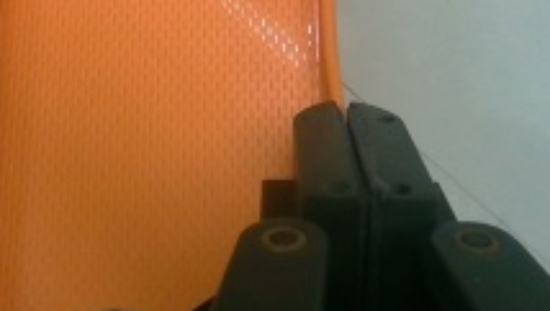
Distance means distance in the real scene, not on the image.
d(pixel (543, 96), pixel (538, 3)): 28 millimeters
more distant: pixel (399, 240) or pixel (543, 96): pixel (543, 96)
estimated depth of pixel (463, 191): 150 millimeters
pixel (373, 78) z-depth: 159 millimeters
